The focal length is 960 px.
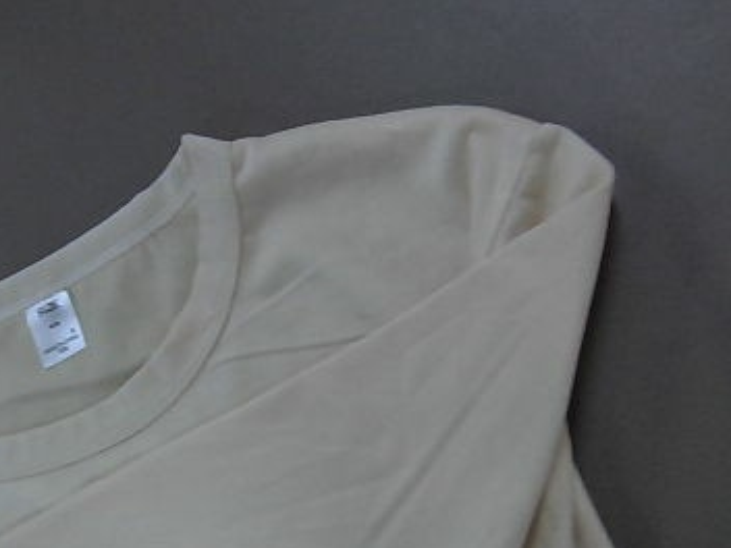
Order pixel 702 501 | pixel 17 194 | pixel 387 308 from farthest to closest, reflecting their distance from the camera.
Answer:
pixel 17 194
pixel 387 308
pixel 702 501

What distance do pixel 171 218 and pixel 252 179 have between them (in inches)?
1.48

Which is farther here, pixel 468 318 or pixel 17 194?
pixel 17 194

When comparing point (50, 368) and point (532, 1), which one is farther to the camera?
point (50, 368)

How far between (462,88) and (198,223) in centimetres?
11.0

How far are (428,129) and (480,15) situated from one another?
0.045 m

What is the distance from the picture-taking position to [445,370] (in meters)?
0.324

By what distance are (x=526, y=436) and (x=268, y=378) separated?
0.099 m

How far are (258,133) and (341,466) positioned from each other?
128 mm

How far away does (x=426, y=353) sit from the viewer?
0.328 metres

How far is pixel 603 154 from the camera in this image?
0.328 m

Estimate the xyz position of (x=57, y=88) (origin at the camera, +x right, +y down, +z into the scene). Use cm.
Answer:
(-12.5, -7.5, 39.4)

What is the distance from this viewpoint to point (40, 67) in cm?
39.8

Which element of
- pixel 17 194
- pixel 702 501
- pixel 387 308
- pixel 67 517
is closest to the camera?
pixel 702 501

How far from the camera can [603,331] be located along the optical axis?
0.320 m

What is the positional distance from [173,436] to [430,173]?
0.137 metres

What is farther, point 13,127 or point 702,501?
point 13,127

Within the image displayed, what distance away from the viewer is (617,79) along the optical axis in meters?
0.330

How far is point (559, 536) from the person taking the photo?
11.74 inches

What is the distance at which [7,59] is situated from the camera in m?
0.403

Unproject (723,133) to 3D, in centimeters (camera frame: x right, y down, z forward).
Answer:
(11.6, -4.5, 31.8)

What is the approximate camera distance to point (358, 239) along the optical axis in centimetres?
34.7

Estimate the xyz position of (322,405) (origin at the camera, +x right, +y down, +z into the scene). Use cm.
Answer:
(-1.5, 4.7, 34.0)
